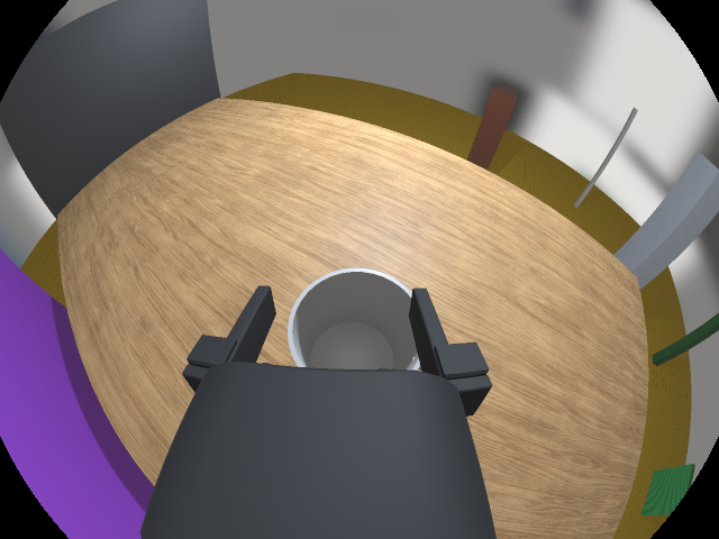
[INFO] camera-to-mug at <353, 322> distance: 24.8 centimeters
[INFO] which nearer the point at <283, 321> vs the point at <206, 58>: the point at <283, 321>
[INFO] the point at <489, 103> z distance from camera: 127.0 centimeters
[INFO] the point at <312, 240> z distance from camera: 30.9 centimeters
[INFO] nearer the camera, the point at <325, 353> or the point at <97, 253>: the point at <325, 353>
